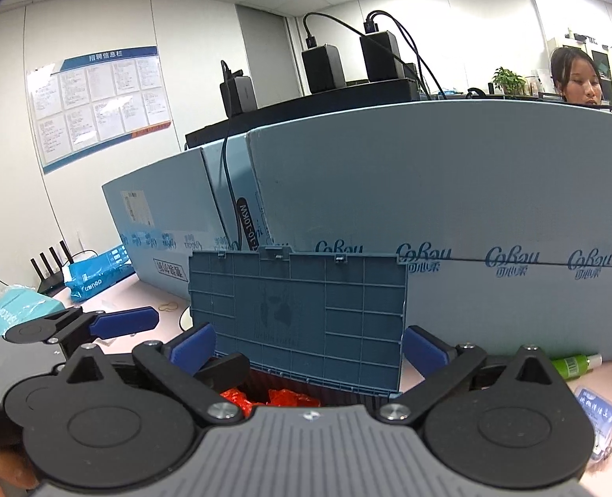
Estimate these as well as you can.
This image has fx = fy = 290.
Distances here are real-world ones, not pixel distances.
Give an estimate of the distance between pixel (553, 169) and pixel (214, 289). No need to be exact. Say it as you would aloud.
Three hundred twenty-two millimetres.
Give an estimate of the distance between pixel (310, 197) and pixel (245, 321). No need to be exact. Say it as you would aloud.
One hundred thirty-five millimetres.
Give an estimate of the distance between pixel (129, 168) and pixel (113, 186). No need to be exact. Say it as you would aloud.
One thousand six hundred ninety-one millimetres.
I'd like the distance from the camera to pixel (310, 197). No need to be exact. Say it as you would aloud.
Two hundred ninety-three millimetres.
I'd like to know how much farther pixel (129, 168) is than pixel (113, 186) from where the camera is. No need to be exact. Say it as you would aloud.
One thousand three hundred forty-three millimetres.
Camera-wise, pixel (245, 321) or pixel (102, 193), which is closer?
Pixel (245, 321).
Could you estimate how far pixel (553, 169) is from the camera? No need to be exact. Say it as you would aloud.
One hundred sixty-eight millimetres.
